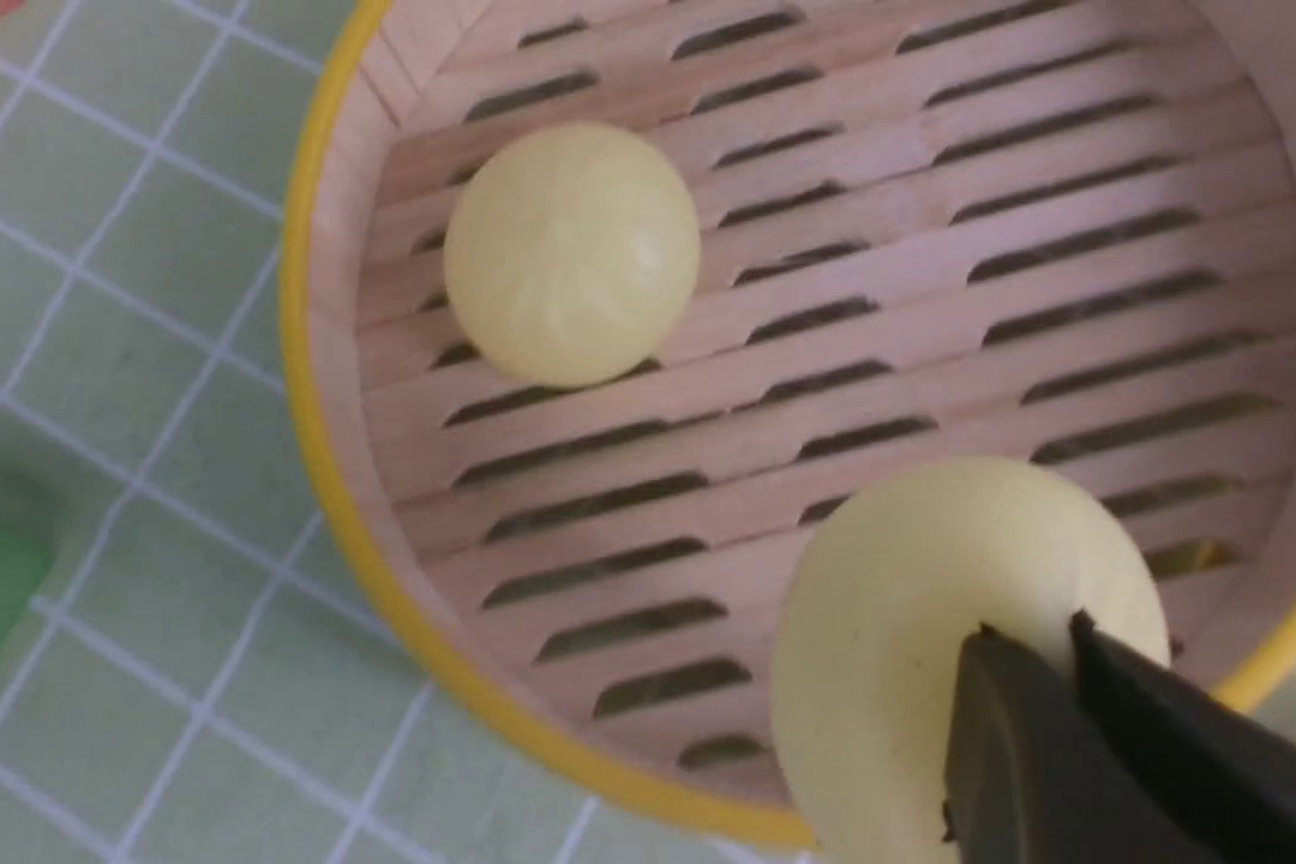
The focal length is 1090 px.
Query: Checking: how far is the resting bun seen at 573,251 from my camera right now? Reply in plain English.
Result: Seen from the camera, the resting bun seen at 573,251 lies at a depth of 22.4 centimeters.
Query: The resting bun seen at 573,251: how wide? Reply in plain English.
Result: The resting bun seen at 573,251 measures 5.7 centimeters across.
